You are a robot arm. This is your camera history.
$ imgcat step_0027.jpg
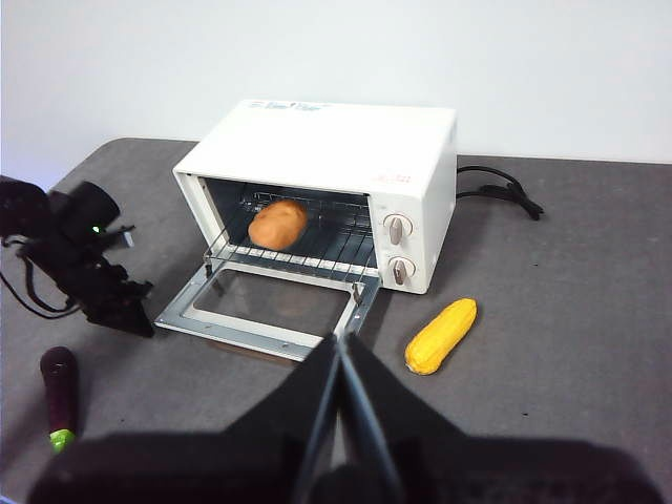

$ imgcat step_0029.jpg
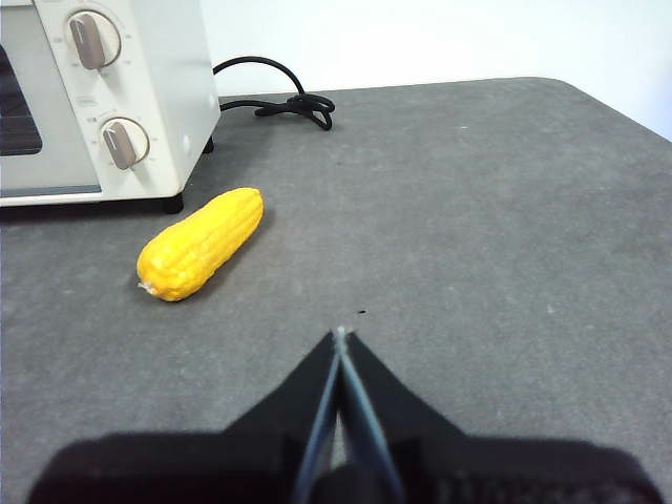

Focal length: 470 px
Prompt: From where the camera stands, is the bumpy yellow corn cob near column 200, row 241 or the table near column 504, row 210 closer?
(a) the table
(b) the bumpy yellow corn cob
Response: b

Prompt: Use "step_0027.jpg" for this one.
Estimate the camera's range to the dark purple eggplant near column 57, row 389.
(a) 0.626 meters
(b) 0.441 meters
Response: a

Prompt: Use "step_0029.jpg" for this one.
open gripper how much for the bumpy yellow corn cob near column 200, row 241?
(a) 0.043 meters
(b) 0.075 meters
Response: a

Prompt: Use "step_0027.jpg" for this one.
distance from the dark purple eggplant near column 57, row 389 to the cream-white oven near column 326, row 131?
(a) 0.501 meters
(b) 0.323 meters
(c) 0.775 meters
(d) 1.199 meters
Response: a

